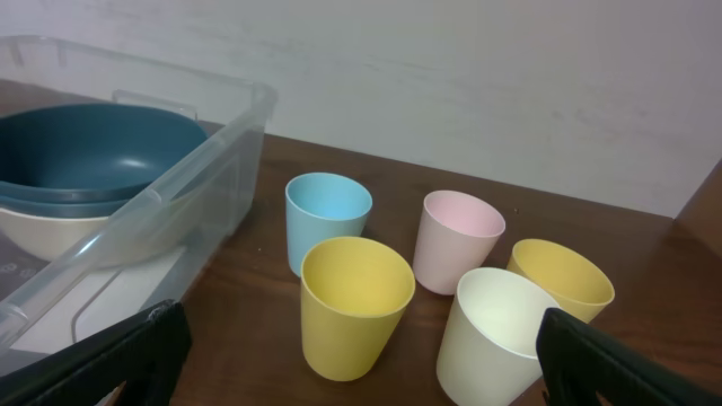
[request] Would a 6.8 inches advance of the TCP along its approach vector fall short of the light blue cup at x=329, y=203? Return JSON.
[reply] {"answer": true}
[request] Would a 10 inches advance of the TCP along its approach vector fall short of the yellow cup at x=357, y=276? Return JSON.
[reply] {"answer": false}
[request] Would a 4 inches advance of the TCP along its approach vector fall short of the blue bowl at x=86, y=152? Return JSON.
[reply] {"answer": true}
